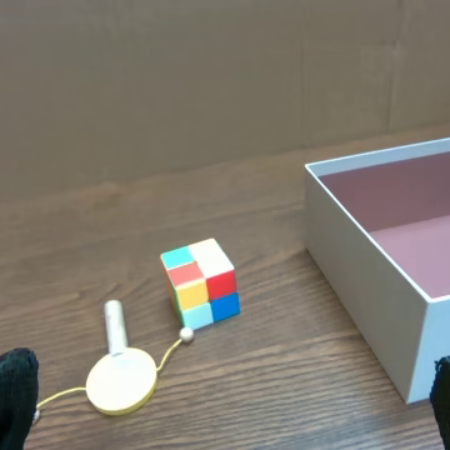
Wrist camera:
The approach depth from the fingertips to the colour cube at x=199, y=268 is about 20.6 centimetres.
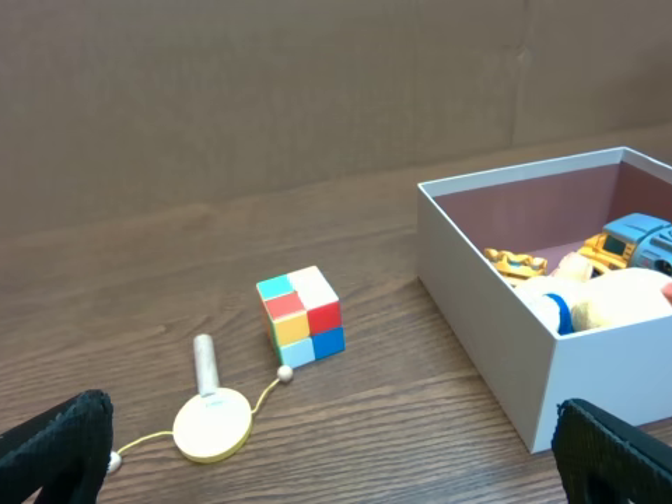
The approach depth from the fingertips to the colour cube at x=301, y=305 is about 20.0 centimetres.
